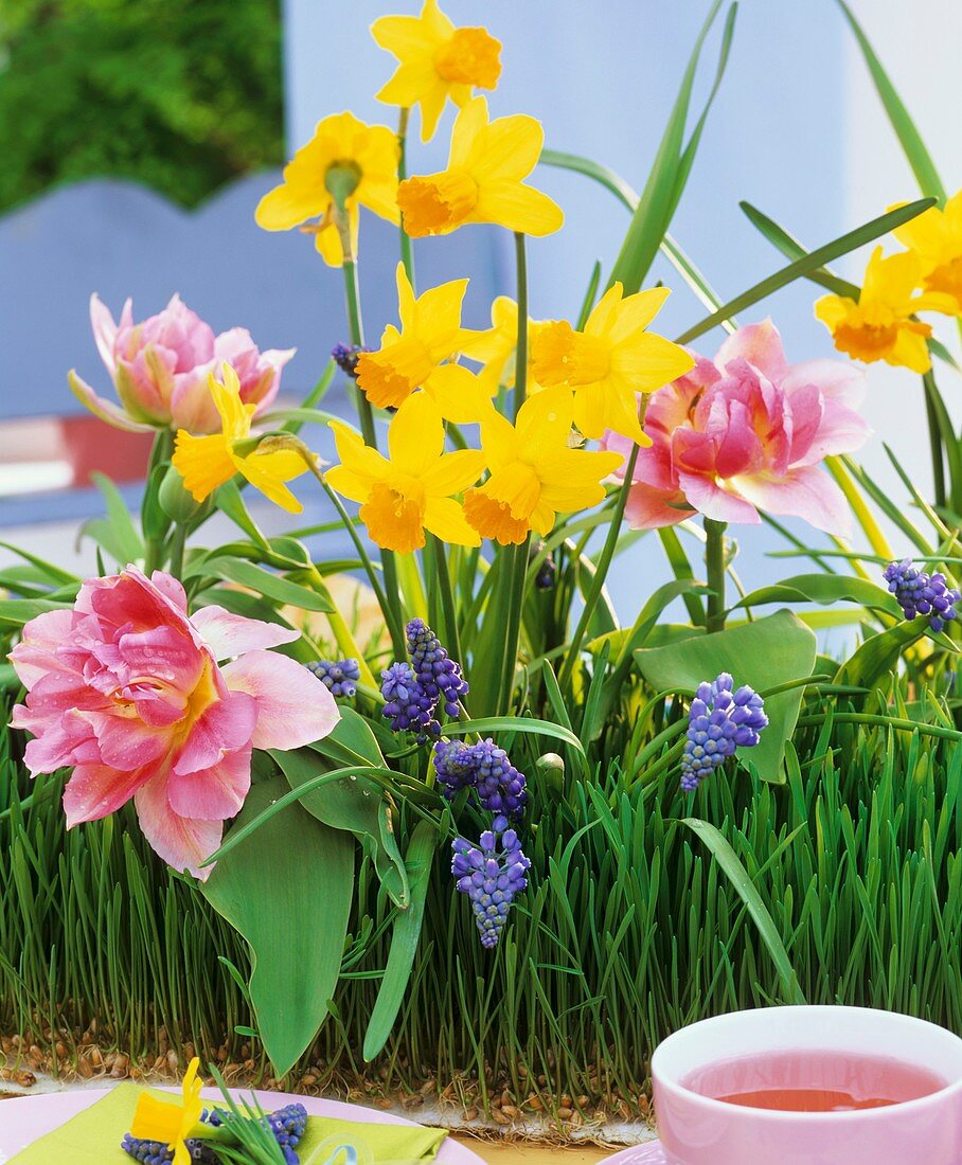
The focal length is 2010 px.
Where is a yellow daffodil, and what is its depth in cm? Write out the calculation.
Position in the image: (483, 178)
Endpoints: (405, 217), (540, 151)
Span in pixels = sqrt((540 - 405)^2 + (217 - 151)^2) = 150 px
Actual span: about 4.8 cm
Depth = focal length * actual span / span in pixels = 2010 * 4.8 / 150 = 64.3 cm
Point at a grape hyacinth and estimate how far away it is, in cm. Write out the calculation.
Position in the image: (490, 876)
Endpoints: (488, 947), (496, 817)
Span in pixels = sqrt((496 - 488)^2 + (947 - 817)^2) = 130 px
Actual span: about 4.0 cm
Depth = focal length * actual span / span in pixels = 2010 * 4.0 / 130 = 61.8 cm
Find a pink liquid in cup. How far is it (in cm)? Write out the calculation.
Position in the image: (813, 1081)
Endpoints: (682, 1081), (946, 1081)
Span in pixels = 946 - 682 = 264 px
Actual span: about 7.1 cm
Depth = focal length * actual span / span in pixels = 2010 * 7.1 / 264 = 54.1 cm
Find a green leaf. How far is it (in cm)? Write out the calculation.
Position in the image: (287, 918)
Endpoints: (280, 778), (289, 1070)
Span in pixels = sqrt((289 - 280)^2 + (1070 - 778)^2) = 292 px
Actual span: about 9.1 cm
Depth = focal length * actual span / span in pixels = 2010 * 9.1 / 292 = 62.6 cm
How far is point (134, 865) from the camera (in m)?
0.668
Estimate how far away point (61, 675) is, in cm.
63.9
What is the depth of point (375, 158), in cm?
74.7
